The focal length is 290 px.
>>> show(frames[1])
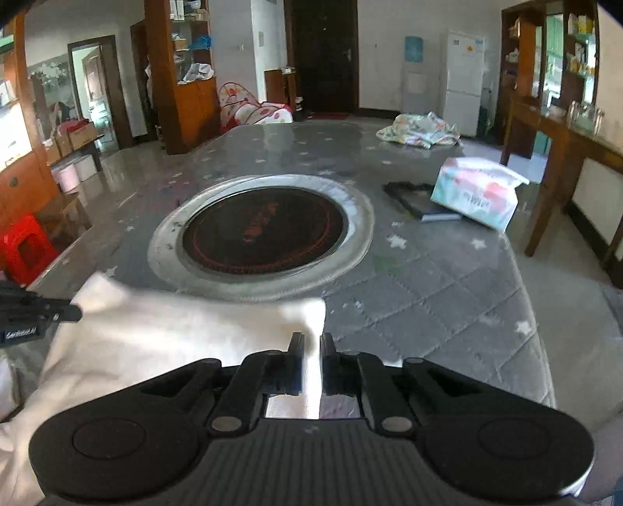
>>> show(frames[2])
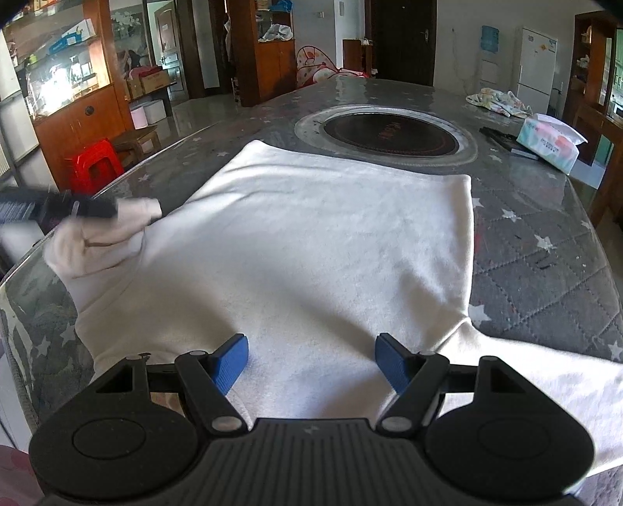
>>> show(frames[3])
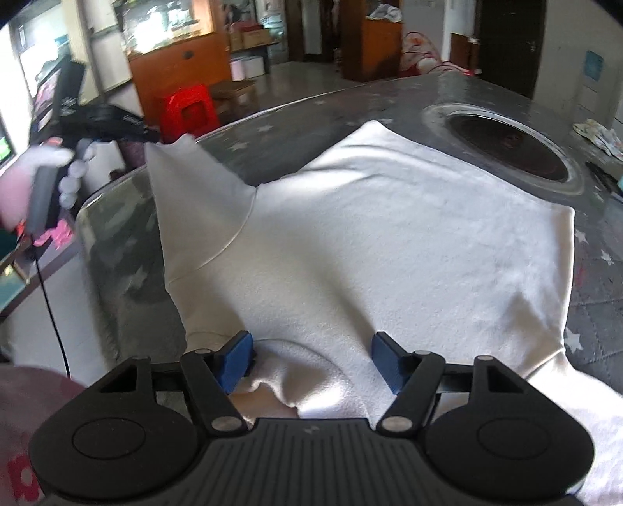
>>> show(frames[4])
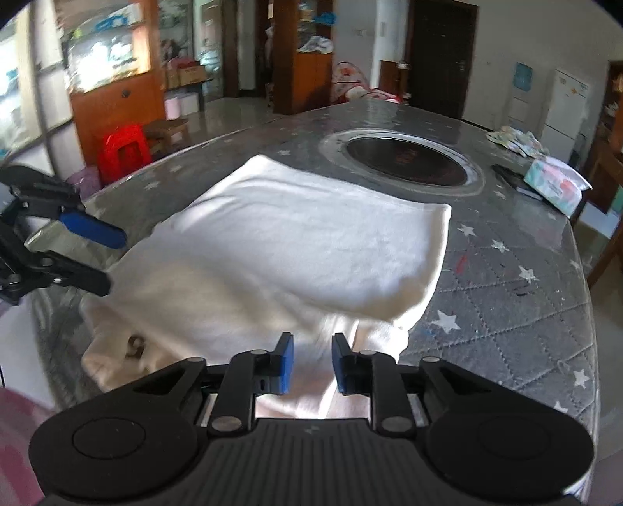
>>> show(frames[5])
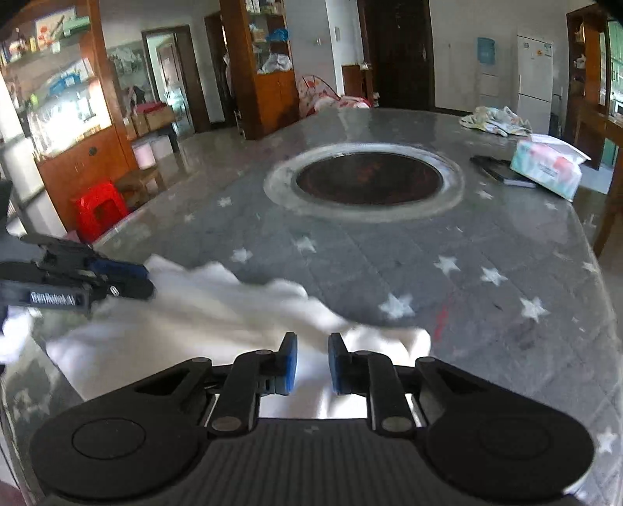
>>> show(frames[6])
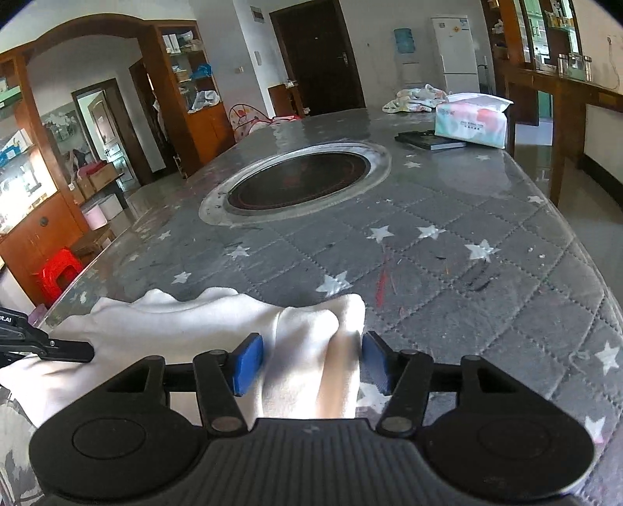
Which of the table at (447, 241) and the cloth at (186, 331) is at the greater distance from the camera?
table
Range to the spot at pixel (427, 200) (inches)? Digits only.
11.4
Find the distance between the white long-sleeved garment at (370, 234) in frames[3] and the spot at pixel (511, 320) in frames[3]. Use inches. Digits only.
5.0
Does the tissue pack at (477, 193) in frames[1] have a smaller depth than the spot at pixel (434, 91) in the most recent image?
Yes.
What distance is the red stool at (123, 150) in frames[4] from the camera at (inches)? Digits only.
57.2
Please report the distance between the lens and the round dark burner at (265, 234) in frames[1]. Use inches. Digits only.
14.8
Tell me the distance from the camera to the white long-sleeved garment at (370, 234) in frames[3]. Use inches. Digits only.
8.8
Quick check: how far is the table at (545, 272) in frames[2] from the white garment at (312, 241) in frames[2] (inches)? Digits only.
8.7
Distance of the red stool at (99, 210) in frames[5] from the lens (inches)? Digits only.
57.3
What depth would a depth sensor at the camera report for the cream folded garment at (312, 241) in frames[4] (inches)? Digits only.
11.0
